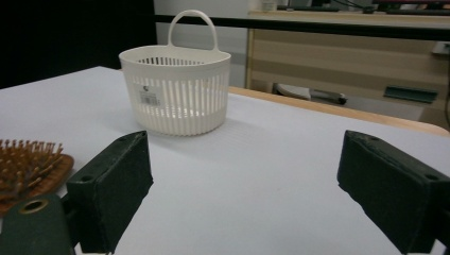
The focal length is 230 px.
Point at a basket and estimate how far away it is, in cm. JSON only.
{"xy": [177, 77], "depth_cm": 27.4}
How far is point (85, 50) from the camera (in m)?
1.412
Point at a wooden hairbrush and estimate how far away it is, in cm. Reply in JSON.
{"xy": [35, 166], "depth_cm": 21.8}
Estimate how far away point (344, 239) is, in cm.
18.4
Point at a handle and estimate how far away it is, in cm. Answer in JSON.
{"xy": [186, 13], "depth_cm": 34.2}
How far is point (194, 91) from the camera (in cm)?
29.1
